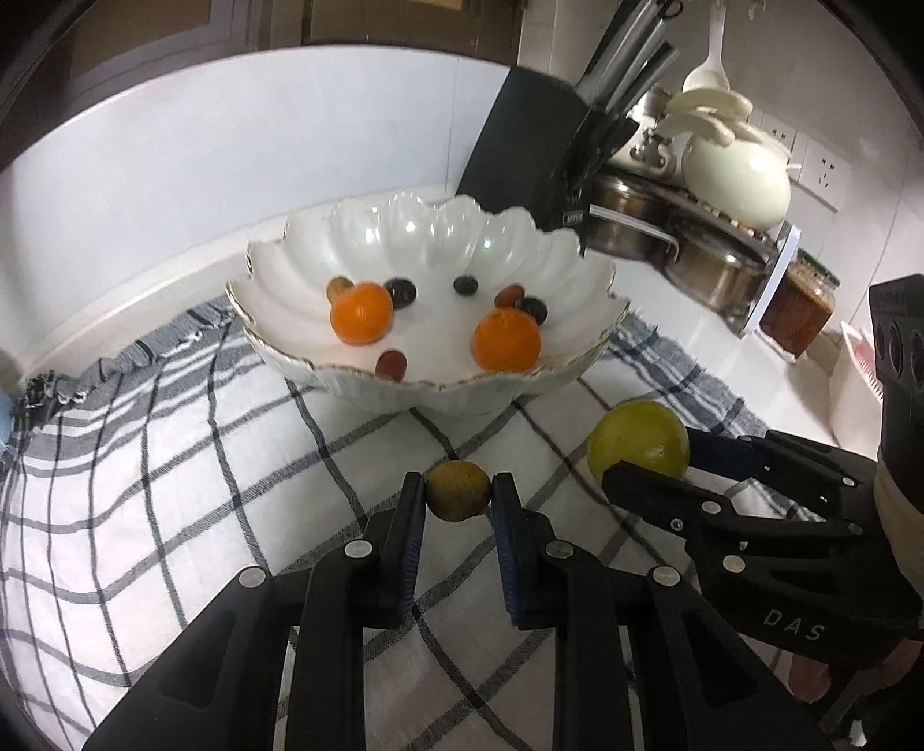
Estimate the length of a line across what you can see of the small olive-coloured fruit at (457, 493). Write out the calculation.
True span: about 2.1 cm
Opposite edges: (457, 460), (457, 521)
Span in pixels = 521 - 460 = 61 px
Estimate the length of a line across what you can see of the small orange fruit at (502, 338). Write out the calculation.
True span: about 4.6 cm
Opposite edges: (471, 337), (540, 341)
Span in pixels = sqrt((540 - 471)^2 + (341 - 337)^2) = 69 px
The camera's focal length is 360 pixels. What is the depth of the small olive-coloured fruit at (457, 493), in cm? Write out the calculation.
Distance = focal length * true span / span in pixels = 360 * 2.1 / 61 = 12.4 cm
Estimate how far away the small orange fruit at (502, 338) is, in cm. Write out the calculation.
Distance = focal length * true span / span in pixels = 360 * 4.6 / 69 = 24.0 cm
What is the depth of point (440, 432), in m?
0.213
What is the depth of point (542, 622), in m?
0.066
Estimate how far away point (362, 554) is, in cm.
7.6
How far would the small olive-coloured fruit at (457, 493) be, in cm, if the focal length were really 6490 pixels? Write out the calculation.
Distance = focal length * true span / span in pixels = 6490 * 2.1 / 61 = 223.4 cm
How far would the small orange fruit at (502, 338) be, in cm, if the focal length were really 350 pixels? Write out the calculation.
Distance = focal length * true span / span in pixels = 350 * 4.6 / 69 = 23.3 cm
